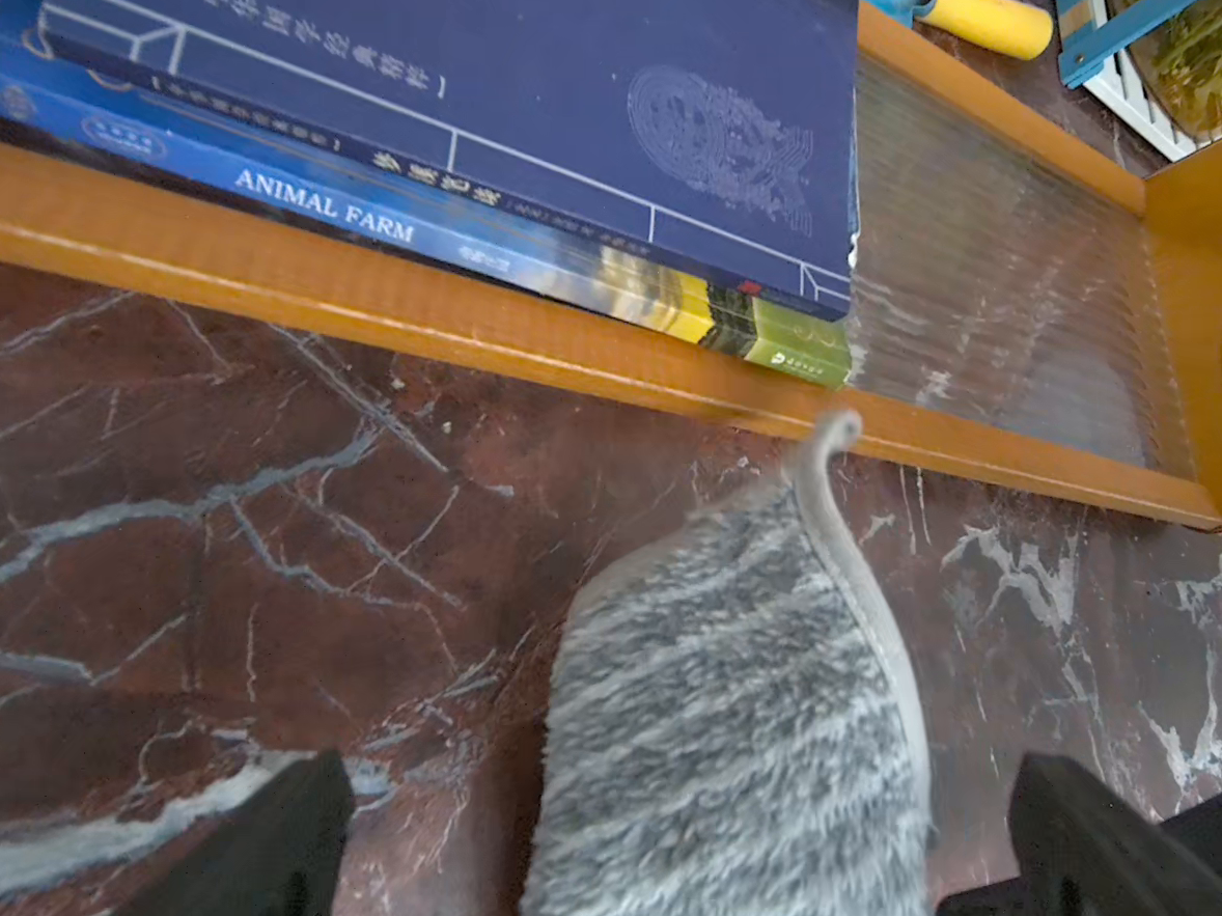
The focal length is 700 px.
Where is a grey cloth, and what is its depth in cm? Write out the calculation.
Location: (733, 823)
Edges: (549, 718), (921, 718)
Apparent span = 921 - 549 = 372 px
Physical span: about 7.9 cm
Depth = focal length * physical span / apparent span = 700 * 7.9 / 372 = 14.9 cm
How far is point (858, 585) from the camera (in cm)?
14.7
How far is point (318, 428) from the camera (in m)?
0.163
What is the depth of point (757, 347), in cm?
20.2
